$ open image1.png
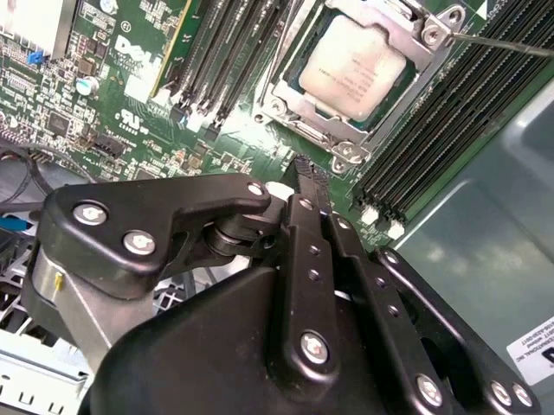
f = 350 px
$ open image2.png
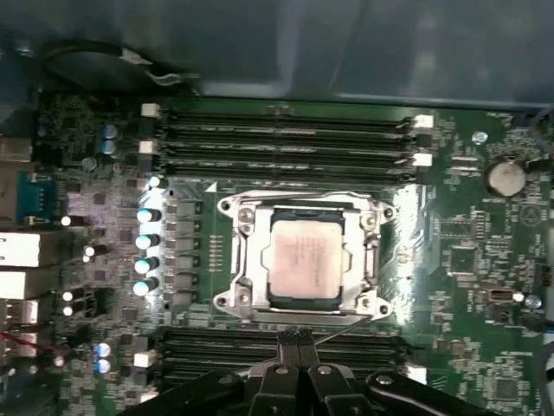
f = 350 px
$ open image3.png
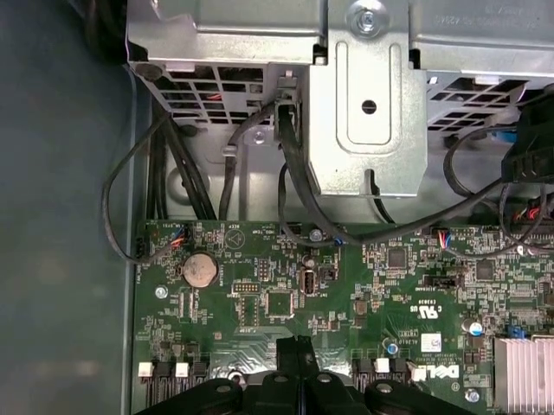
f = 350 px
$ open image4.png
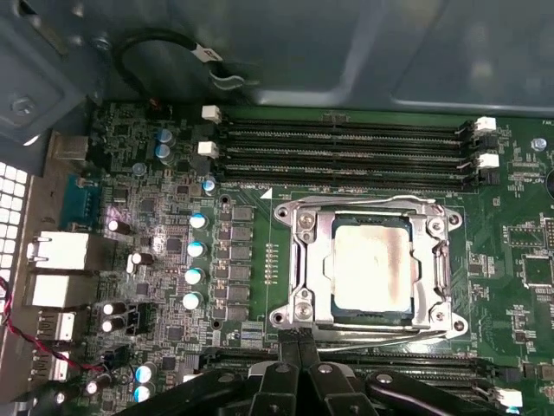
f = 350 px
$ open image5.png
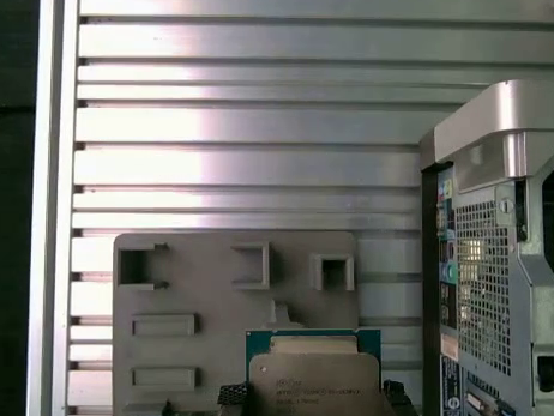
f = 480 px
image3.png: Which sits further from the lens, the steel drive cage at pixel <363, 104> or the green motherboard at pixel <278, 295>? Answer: the green motherboard
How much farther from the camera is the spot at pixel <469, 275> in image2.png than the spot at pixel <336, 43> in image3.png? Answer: 6.2 centimeters
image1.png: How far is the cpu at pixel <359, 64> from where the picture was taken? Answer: 17.0 centimeters
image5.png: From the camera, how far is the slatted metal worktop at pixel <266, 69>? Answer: 44.7 centimeters
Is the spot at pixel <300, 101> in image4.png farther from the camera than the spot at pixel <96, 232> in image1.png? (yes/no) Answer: yes
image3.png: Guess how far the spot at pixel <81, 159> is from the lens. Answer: 15.2 centimeters
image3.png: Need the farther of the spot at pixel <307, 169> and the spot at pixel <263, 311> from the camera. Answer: the spot at pixel <263, 311>
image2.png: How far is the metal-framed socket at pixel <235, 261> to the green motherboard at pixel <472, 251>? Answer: 13.7 centimeters
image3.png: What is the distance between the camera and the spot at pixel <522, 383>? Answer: 20.8 centimeters
